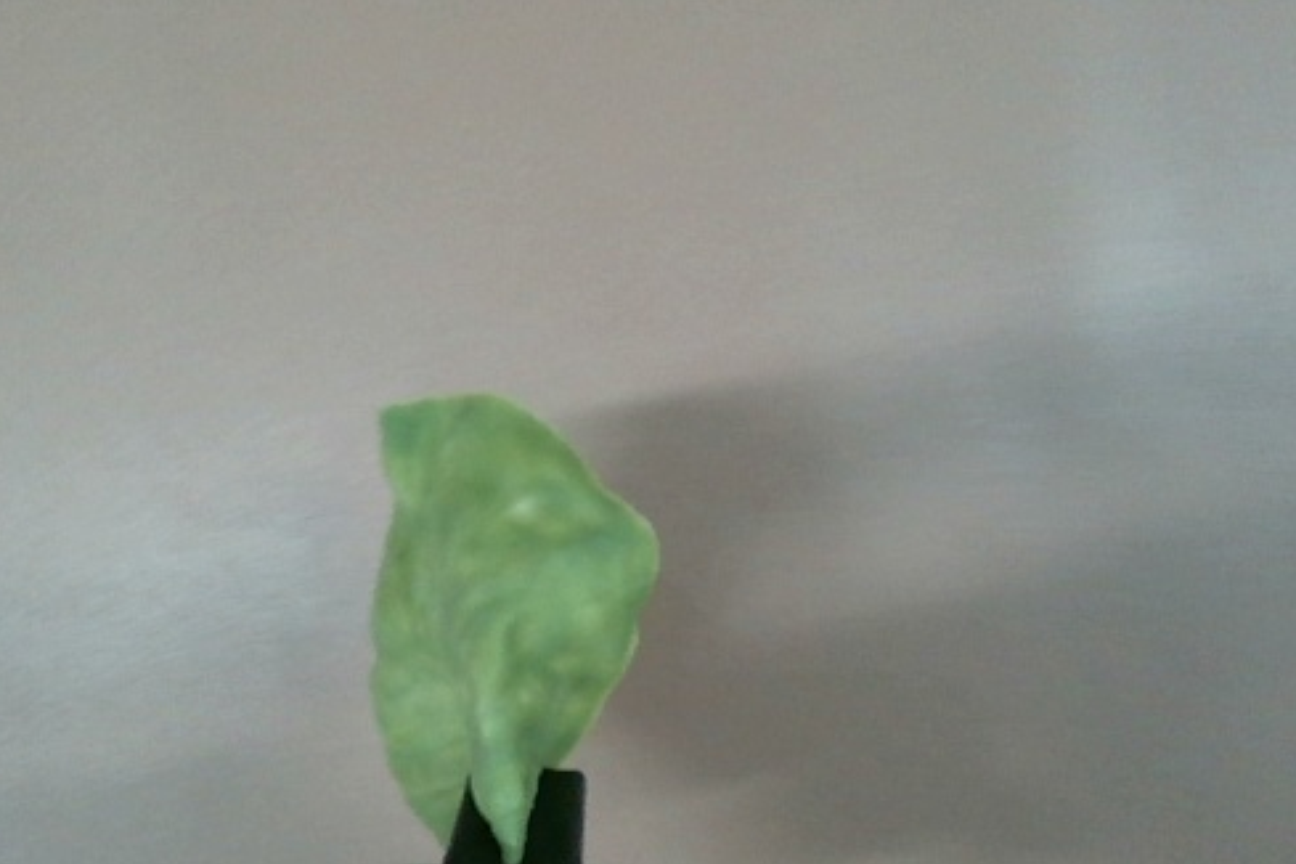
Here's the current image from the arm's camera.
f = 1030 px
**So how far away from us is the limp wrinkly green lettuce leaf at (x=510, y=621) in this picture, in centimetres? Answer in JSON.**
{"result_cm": 14.4}

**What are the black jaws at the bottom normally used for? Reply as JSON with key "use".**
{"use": "gripping and holding objects"}

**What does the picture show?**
A dark gripper holds a wrinkled green leaf by its stem end in front of a plain, blurry grey surface with soft shadows.

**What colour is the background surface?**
The background surface is grey.

